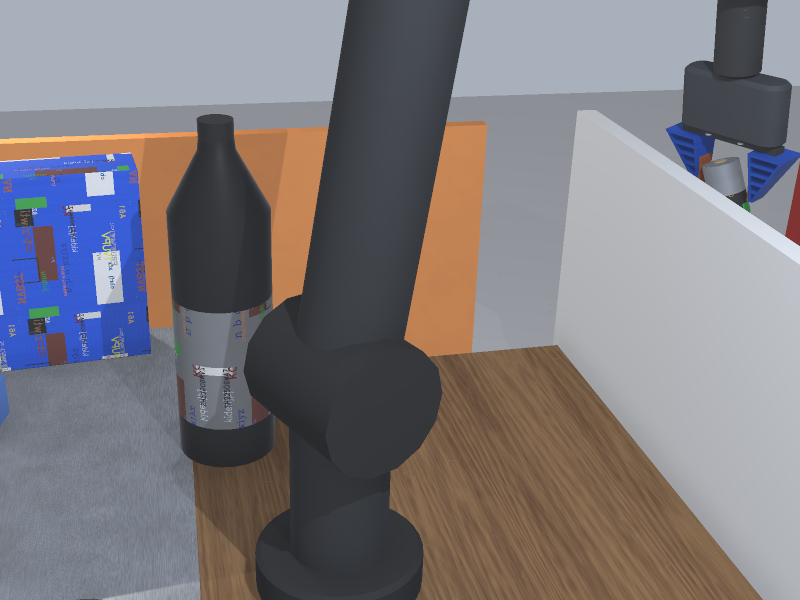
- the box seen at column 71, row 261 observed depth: 109.7 cm
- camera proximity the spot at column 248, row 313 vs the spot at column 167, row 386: the spot at column 248, row 313
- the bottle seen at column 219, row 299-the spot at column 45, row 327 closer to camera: the bottle seen at column 219, row 299
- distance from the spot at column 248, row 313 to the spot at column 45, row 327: 30.7 cm
